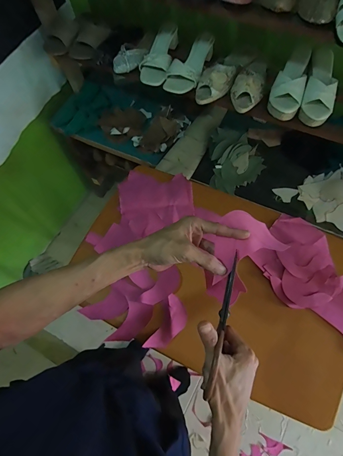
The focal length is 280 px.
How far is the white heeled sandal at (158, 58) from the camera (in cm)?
85.8
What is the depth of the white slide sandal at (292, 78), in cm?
76.1
